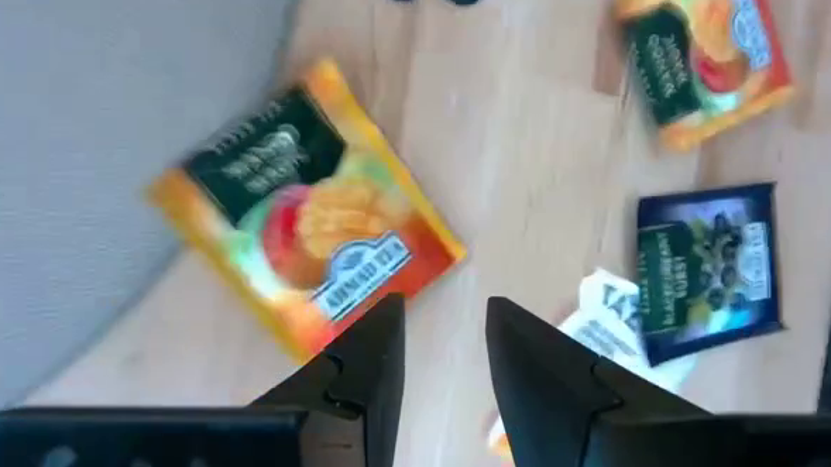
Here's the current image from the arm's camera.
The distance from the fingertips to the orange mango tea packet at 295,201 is 65 mm.
